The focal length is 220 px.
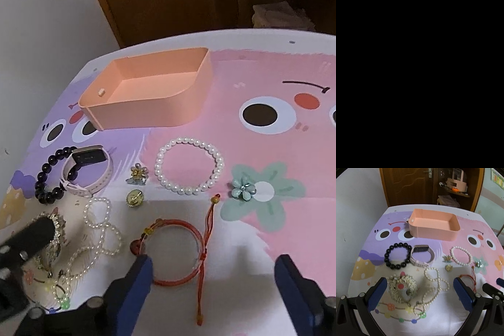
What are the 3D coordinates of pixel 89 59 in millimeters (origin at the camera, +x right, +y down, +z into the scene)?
(-500, -667, 1190)

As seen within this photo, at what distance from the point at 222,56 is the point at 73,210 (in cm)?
33.4

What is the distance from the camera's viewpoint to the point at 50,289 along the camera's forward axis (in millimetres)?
200

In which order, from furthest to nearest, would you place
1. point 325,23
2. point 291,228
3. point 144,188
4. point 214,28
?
point 214,28 → point 325,23 → point 144,188 → point 291,228

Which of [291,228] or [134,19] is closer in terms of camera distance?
[291,228]

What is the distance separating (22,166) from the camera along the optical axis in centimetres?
36.5

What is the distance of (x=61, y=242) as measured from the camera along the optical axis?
22.9cm

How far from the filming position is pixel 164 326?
146 mm

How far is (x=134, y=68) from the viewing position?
35.7cm

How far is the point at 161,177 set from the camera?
22.9 cm

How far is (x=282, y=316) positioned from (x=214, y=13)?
1.519 meters

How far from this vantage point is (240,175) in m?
0.202

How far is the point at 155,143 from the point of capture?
0.264 metres

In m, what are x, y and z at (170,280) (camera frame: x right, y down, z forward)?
(-0.001, 0.092, 0.168)

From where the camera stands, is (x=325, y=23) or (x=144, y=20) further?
(x=144, y=20)

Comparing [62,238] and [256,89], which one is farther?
[256,89]

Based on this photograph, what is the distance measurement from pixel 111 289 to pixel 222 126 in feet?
0.690

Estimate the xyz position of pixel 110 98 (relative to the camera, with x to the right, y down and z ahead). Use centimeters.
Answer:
(-10.2, -12.1, 36.5)

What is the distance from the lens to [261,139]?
0.720 ft

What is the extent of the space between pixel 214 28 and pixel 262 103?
1.314 metres

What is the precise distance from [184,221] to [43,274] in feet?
0.604

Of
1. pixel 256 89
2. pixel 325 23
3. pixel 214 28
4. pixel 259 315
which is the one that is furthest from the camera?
pixel 214 28

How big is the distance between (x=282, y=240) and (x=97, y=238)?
179 millimetres
